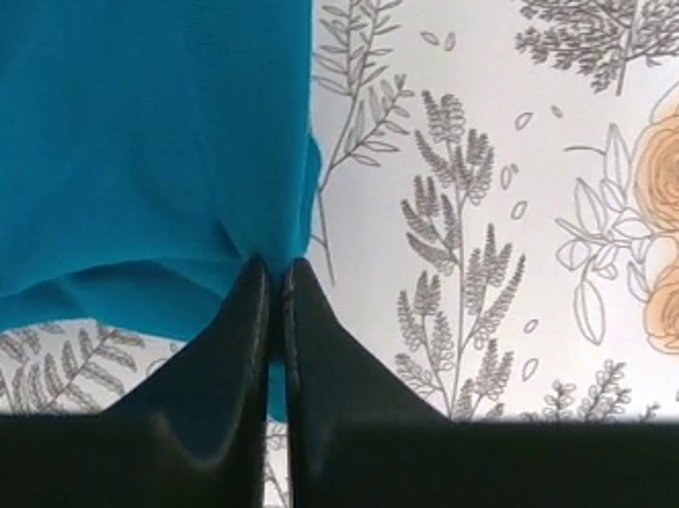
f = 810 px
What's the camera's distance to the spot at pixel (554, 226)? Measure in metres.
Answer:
About 0.228 metres.
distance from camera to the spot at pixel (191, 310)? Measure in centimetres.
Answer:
It's roughly 19.3 centimetres from the lens.
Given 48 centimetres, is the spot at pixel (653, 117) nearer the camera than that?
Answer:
Yep
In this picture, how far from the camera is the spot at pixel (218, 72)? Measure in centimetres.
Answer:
I'd estimate 16.5 centimetres.
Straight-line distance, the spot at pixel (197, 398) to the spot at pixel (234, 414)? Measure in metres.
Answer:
That's roughly 0.006 metres.
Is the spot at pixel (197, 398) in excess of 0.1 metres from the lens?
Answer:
Nope
